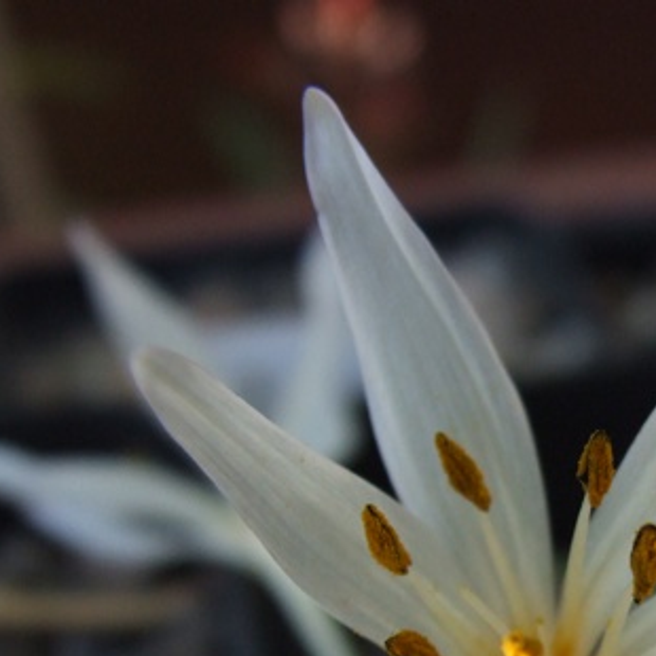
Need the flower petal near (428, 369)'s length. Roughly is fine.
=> Roughly 1 inch
